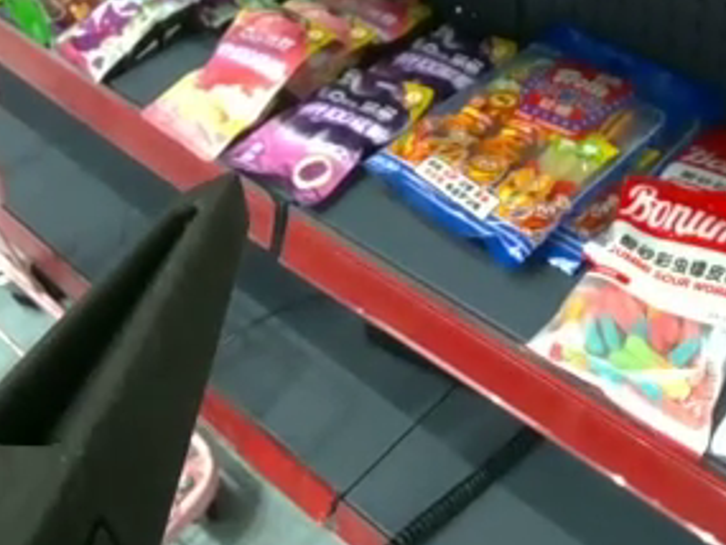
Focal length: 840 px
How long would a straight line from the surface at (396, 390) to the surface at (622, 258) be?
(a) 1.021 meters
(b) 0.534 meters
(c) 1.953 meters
(b)
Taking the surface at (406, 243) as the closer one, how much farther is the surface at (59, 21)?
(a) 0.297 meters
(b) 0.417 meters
(a)
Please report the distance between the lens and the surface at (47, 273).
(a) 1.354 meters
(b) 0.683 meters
(a)
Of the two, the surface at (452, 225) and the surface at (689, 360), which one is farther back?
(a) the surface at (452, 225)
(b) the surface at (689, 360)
(a)
